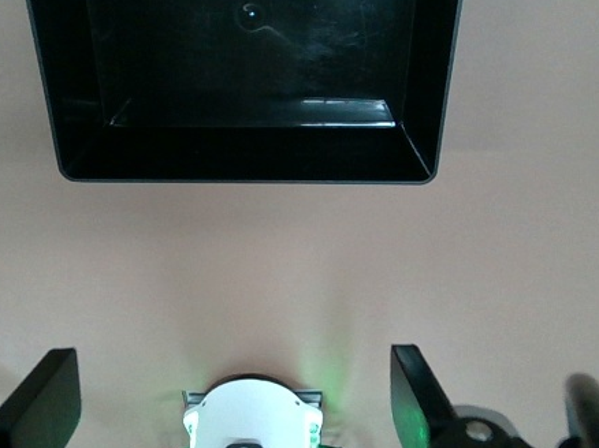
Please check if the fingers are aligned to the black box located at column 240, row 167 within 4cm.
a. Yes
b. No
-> a. Yes
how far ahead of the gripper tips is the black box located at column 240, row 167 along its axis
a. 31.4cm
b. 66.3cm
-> a. 31.4cm
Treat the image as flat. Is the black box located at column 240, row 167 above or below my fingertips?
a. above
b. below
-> a. above
